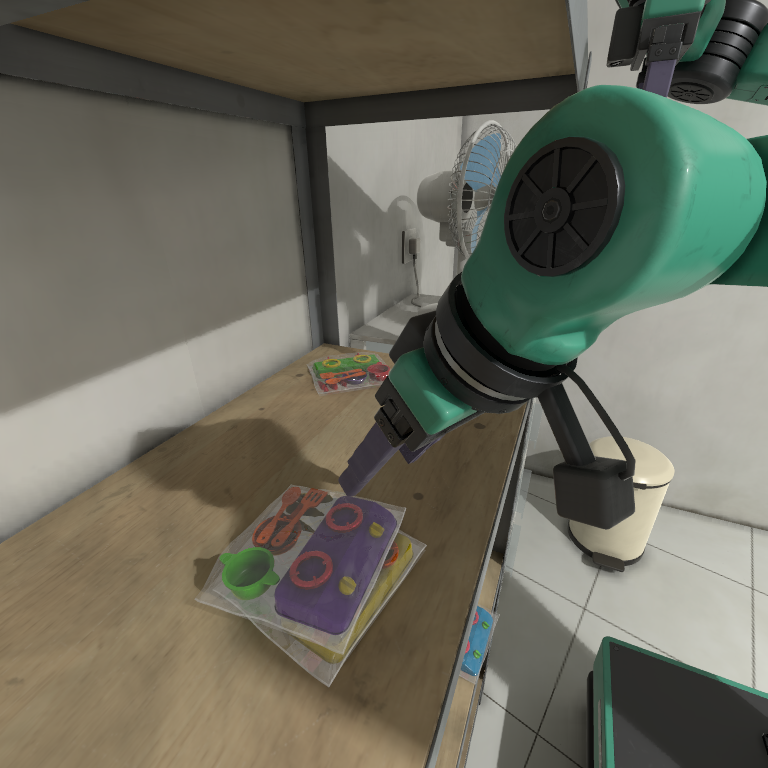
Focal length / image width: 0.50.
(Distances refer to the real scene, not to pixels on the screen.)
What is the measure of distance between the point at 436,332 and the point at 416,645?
0.708ft

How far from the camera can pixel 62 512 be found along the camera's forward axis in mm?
388

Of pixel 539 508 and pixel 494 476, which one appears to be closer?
pixel 494 476

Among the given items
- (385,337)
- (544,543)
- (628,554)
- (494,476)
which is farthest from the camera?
(544,543)

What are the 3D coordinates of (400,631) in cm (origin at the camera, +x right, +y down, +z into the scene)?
(1.1, 17.2, 28.1)

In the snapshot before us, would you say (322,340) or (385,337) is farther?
(385,337)

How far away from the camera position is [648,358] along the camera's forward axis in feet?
4.683

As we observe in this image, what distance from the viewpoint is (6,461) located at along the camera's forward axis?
1.169ft

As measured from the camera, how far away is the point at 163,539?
0.357m

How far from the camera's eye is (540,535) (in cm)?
149.7

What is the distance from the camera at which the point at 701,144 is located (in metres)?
0.106

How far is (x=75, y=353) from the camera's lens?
1.287 ft

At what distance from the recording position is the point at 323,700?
0.244m

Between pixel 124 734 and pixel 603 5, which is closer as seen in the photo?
pixel 124 734

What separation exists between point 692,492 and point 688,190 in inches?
74.18

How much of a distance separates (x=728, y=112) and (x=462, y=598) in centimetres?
148.5

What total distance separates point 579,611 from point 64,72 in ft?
5.134

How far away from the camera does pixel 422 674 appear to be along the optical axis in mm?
256

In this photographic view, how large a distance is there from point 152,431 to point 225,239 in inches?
10.31

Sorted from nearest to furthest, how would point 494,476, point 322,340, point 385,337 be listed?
1. point 494,476
2. point 322,340
3. point 385,337

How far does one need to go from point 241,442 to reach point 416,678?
0.325 metres

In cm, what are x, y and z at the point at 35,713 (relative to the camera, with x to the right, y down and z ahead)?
(-20.7, 19.6, 24.0)

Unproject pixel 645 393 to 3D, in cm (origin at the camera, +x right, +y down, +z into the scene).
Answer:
(95.5, 3.5, 147.9)
